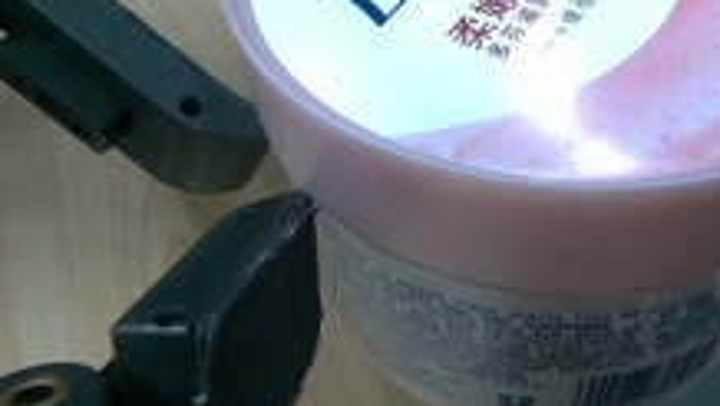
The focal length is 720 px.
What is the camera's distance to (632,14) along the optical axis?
2.91 inches

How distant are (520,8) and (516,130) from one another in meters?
0.02

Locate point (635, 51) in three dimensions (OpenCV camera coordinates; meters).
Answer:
(0.028, -0.016, 0.070)

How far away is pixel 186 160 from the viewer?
11.0 centimetres

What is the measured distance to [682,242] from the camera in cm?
6.5

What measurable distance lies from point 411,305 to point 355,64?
2.8cm

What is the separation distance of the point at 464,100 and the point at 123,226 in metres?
0.19

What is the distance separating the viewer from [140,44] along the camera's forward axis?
0.350 feet

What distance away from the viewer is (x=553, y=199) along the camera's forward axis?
62 millimetres

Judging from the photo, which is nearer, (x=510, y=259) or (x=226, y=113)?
(x=510, y=259)

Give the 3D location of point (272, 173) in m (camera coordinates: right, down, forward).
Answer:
(-0.028, -0.010, 0.245)

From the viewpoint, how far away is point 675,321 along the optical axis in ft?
0.25

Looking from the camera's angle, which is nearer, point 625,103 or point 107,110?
point 625,103

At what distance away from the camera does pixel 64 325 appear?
216mm

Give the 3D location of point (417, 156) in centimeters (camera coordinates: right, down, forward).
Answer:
(0.5, -0.4, 6.5)

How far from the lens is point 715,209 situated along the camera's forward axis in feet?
0.20

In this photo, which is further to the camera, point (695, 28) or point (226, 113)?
point (226, 113)

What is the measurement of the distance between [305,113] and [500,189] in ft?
0.07

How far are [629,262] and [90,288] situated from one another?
189 millimetres

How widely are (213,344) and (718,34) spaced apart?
5.8cm

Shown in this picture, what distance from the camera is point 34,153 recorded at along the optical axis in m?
0.27
